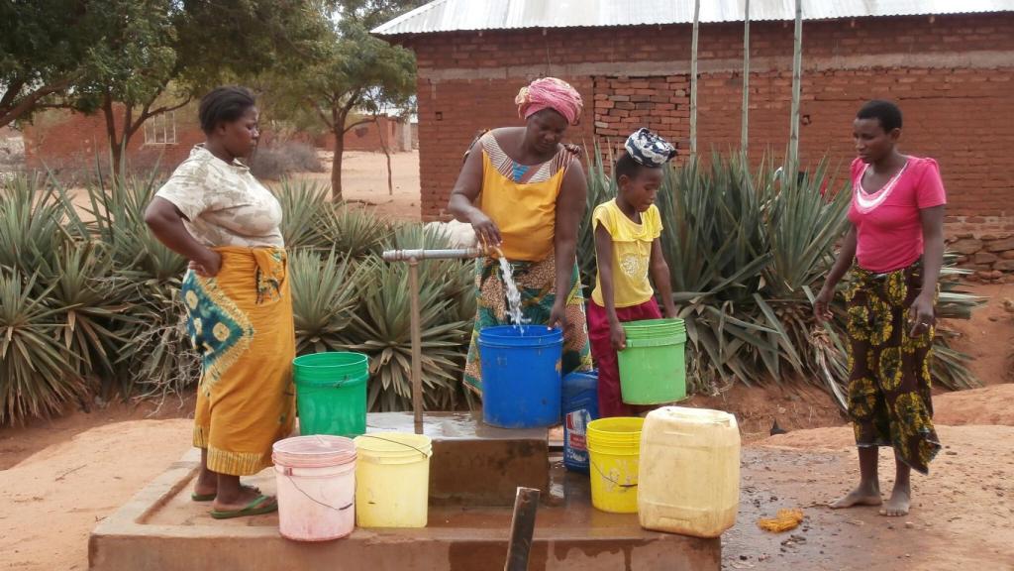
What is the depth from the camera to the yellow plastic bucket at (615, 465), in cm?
385.9
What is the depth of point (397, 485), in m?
3.68
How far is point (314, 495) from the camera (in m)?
3.51
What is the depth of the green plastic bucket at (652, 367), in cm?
407.0
